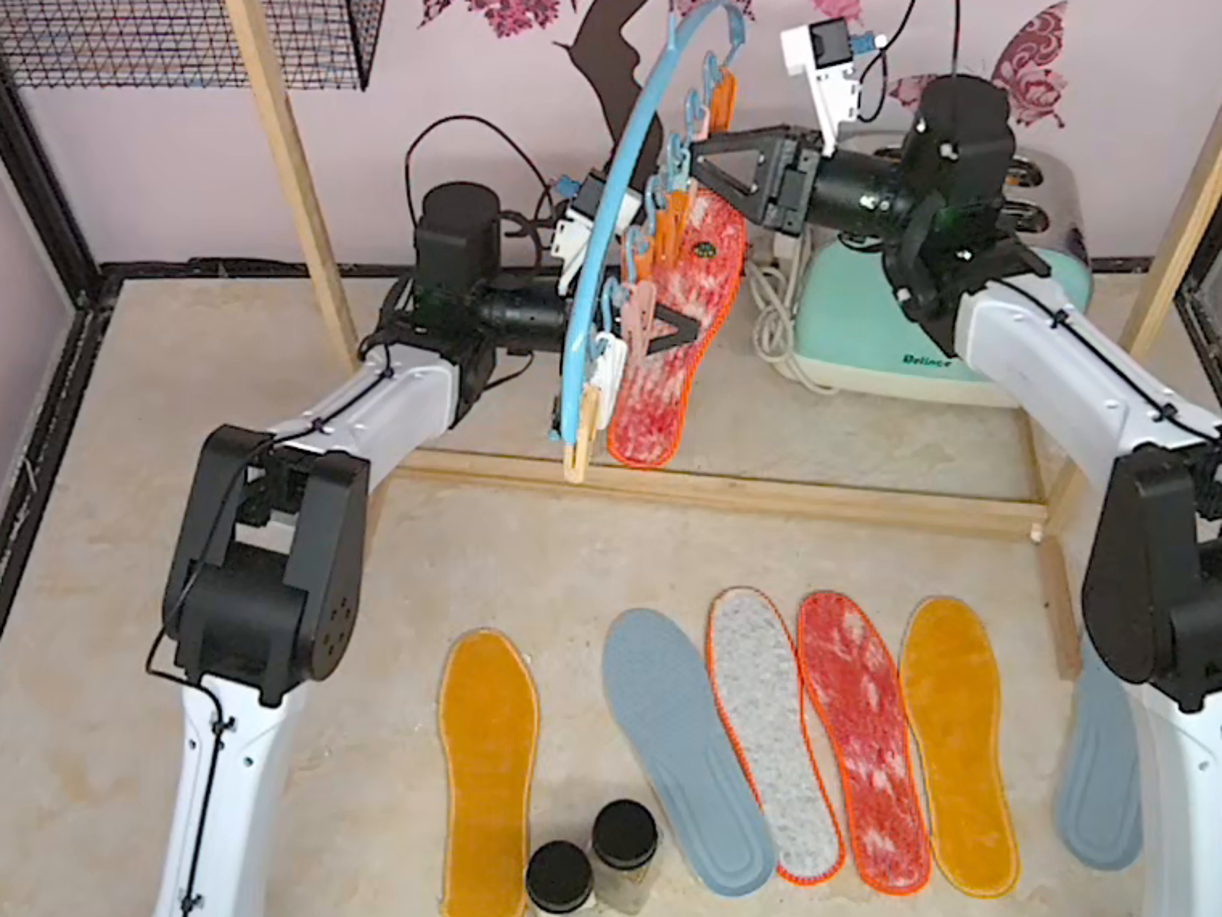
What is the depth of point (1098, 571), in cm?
62.3
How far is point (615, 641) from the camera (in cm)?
97.5
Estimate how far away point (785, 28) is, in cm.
79.7
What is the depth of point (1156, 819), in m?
0.646
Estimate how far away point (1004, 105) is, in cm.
74.8
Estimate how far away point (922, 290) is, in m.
0.763
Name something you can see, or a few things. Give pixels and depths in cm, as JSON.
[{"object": "grey blue insole", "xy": [653, 663], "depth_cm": 95.4}, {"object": "orange rimmed grey insole", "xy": [750, 645], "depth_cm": 95.6}]
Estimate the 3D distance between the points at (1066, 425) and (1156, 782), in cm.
20.0
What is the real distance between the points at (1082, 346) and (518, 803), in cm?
51.8
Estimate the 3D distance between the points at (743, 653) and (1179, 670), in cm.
40.4
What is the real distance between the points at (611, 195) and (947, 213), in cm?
26.7
